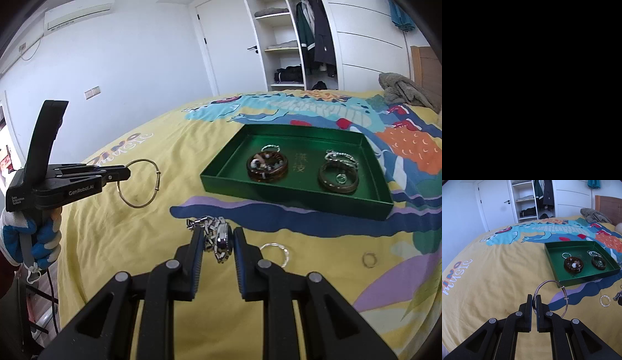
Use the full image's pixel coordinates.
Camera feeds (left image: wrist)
> What's the length of the vector from the spot at (212, 110) to the spot at (254, 54)?
A: 0.89m B: 1.69m
B
> Compute the norm of the vector from the spot at (299, 280) to the spot at (166, 61).
A: 0.89m B: 1.46m C: 2.41m D: 0.54m
C
> Does the spot at (166, 61) fall at a range of less than 3.5m from the camera?
A: No B: Yes
B
> Which one is closer up, the spot at (254, 54) or the spot at (212, 110)?
A: the spot at (254, 54) B: the spot at (212, 110)
B
> Distance of the spot at (180, 61) from the lens?
A: 0.73m B: 1.82m C: 2.87m D: 1.16m
B
